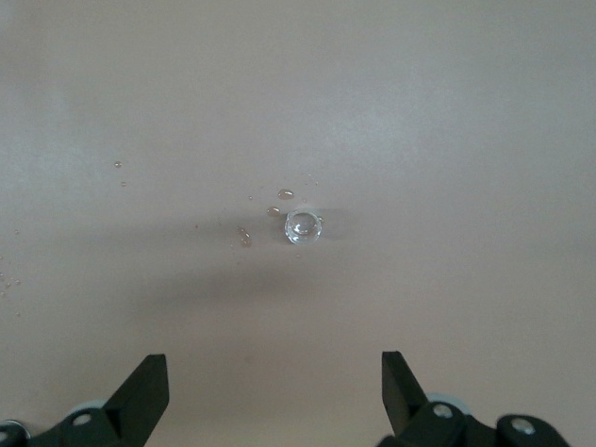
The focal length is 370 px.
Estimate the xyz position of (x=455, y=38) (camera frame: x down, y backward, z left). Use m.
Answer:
(-0.270, -0.527, -0.230)

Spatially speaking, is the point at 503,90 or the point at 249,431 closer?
the point at 503,90

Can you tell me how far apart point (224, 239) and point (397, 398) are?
0.482 m

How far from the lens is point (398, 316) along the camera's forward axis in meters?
0.593

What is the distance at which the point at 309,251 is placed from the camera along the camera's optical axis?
581 millimetres

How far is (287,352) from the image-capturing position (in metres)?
0.608

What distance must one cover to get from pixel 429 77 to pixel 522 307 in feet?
1.297

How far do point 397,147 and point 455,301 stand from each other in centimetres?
26.5

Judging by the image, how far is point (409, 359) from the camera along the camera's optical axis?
23.81 inches

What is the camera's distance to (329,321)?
598 millimetres

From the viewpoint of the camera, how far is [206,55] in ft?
1.778

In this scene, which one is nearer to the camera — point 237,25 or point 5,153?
point 237,25

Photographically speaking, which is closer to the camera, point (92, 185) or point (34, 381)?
point (92, 185)

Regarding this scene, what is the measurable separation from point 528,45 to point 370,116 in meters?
0.249

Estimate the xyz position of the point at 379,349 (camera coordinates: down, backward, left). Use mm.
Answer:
(209, -603, -136)

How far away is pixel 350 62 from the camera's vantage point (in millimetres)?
537

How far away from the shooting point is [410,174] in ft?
1.831

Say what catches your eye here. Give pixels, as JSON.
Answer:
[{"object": "glass", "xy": [303, 227]}]
